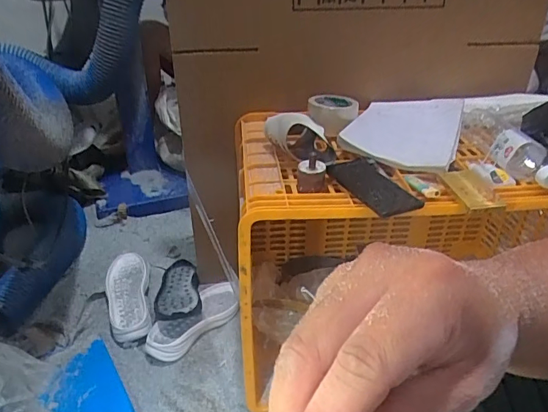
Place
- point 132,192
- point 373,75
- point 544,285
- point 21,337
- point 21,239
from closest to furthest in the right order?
point 544,285 → point 21,337 → point 373,75 → point 21,239 → point 132,192

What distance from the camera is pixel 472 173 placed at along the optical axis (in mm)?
700

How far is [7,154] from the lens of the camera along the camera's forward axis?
2.250 feet

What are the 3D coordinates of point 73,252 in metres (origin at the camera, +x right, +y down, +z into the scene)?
(-0.572, 0.132, 1.281)

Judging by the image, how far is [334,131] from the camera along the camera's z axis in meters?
0.863

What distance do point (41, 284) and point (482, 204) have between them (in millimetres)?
1023

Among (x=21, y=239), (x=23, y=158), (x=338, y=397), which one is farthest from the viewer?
(x=21, y=239)

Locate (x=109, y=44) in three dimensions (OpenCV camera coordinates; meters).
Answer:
(-0.457, -0.448, 1.246)

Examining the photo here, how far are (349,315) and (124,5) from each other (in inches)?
47.86

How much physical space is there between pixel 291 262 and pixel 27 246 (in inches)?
31.86

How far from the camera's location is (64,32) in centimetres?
157.0

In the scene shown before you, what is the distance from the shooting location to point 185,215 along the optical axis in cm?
150.9

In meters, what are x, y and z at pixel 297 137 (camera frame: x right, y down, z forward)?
(0.045, -0.132, 0.863)

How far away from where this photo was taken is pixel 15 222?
1.396 m

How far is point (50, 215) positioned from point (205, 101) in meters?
0.781

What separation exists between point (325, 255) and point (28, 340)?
28.80 inches

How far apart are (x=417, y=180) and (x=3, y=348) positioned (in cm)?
66.1

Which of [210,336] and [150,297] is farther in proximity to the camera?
[150,297]

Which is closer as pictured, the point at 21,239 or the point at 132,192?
the point at 21,239

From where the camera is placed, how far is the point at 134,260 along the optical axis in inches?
47.45

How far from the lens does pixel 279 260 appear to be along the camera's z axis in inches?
46.72

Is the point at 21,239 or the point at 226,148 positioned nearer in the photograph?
the point at 226,148

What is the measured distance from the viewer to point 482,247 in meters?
1.201
